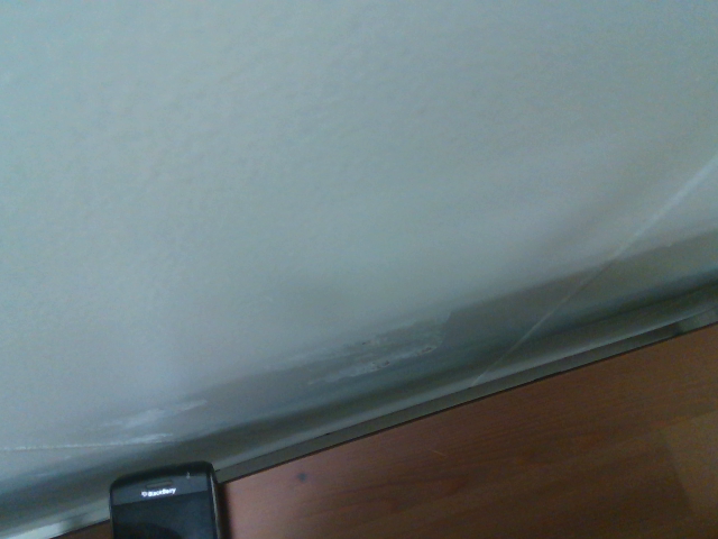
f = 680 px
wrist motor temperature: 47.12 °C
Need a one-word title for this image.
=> Wall
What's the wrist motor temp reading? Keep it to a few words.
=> 47.12 °C
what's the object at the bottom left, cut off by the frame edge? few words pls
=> a black BlackBerry phone
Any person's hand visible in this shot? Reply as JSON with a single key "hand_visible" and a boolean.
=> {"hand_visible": false}
What's the depth to the dark phone @ (164, 504), in centimetres? Digits only.
=> 36.5
